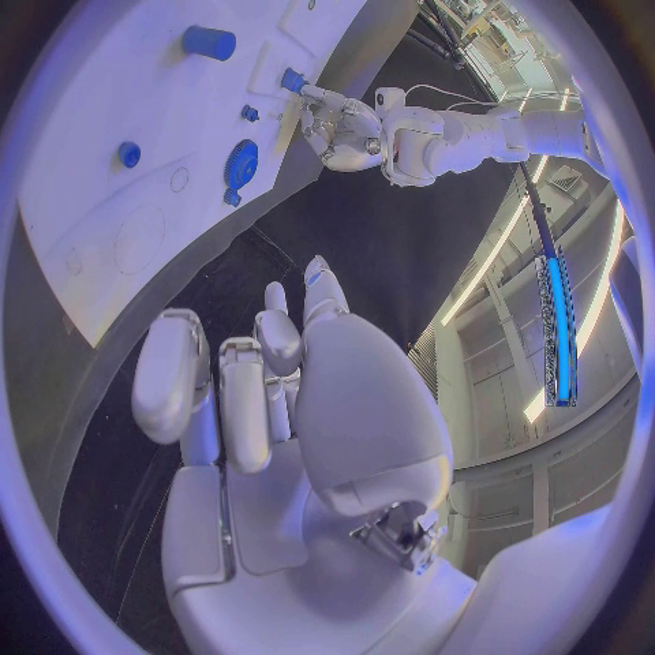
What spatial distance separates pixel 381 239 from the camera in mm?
941

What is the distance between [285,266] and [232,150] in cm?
85.8

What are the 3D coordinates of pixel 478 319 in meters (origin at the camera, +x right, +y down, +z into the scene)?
(2.527, -0.092, 2.327)

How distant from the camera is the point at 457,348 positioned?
7.462 feet

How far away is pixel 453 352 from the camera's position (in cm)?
211.8

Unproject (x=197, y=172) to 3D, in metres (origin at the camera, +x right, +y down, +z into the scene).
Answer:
(-0.136, -0.137, 0.149)

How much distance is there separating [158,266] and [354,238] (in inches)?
36.92

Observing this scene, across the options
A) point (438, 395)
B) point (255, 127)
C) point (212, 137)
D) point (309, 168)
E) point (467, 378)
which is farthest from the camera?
point (467, 378)

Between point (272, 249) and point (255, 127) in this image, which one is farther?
point (272, 249)

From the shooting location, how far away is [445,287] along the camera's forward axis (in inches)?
40.07

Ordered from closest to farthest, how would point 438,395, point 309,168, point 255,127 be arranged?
point 255,127
point 309,168
point 438,395

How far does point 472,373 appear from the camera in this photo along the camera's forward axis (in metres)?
2.207

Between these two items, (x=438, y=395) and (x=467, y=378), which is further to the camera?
(x=467, y=378)

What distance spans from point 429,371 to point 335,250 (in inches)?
51.35

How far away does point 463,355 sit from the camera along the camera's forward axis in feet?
7.648

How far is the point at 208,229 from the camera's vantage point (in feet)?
0.788

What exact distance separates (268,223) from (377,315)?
814mm

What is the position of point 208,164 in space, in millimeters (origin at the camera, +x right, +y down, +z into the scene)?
(-129, -150, 157)

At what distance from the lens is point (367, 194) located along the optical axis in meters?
0.834

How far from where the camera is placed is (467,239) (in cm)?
85.5

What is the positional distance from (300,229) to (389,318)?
716mm

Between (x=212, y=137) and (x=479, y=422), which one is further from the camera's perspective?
(x=479, y=422)

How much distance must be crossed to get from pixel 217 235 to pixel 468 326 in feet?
11.147
